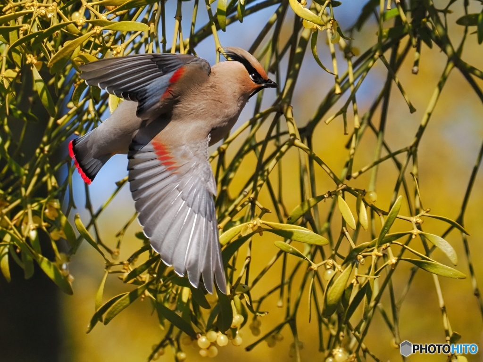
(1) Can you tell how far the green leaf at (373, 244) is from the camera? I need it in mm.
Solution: Maybe 543mm.
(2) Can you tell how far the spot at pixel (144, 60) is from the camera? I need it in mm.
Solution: Maybe 601mm.
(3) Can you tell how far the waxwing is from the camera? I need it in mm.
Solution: Maybe 634mm.
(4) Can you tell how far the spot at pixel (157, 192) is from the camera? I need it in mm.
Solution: Maybe 605mm.
